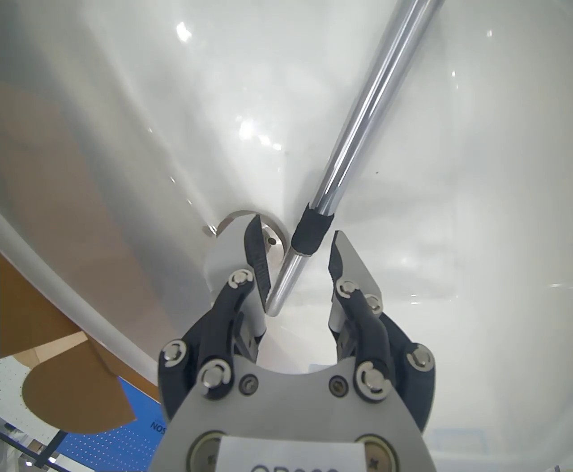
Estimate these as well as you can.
Q: Which would the camera see as farther away: the chrome rod at (358,126) or the black collar at (311,227)?
A: black collar
Q: What would you say the width of the black collar at (311,227) is, in inches?
A: 0.7
